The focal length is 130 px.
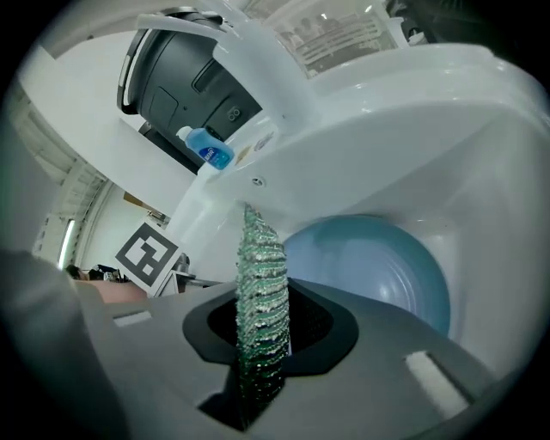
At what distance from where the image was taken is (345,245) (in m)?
0.17

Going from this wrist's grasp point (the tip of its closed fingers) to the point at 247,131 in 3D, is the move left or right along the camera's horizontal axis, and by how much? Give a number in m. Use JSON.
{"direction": "left", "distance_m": 0.044}

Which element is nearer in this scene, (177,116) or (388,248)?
(388,248)

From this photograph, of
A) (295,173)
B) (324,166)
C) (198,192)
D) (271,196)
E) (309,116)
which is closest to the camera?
(309,116)

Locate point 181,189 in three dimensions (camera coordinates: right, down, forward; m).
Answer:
(-0.459, -0.129, 0.547)

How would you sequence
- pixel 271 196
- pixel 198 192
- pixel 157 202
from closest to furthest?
pixel 271 196
pixel 198 192
pixel 157 202

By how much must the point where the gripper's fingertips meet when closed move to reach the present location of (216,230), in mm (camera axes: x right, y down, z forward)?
(-127, -19, 170)

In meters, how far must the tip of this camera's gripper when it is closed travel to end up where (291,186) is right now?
0.12

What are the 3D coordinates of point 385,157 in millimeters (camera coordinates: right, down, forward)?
(96, -51, 87)

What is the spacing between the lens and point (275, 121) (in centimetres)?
11.9

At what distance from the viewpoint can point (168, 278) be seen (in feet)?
0.33

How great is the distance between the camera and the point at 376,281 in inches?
4.93

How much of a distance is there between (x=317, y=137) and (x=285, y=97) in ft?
0.15

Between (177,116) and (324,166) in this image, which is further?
(177,116)

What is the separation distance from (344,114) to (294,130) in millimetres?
50

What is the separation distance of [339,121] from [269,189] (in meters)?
0.13

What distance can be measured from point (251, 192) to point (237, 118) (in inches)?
13.43

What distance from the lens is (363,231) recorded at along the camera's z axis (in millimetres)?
158

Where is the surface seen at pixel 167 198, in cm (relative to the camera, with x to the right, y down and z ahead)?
(-51.4, -8.0, 50.8)

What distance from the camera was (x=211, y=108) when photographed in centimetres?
34.3

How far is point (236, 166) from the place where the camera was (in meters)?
0.20

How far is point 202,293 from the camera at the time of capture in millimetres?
69

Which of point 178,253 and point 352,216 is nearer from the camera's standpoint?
point 178,253

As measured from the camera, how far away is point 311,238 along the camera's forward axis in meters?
0.21

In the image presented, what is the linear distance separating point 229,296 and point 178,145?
2.320 feet

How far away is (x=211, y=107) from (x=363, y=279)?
1.954 ft

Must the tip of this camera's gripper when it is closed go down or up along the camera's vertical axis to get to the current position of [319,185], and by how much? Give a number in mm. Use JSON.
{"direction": "up", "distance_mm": 90}
